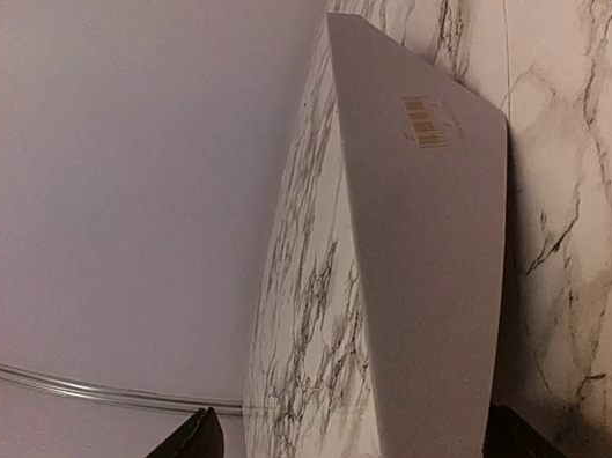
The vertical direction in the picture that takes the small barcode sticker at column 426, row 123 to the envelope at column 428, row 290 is down.
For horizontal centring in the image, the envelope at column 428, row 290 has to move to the left.
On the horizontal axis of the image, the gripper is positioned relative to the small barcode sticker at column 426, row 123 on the left.
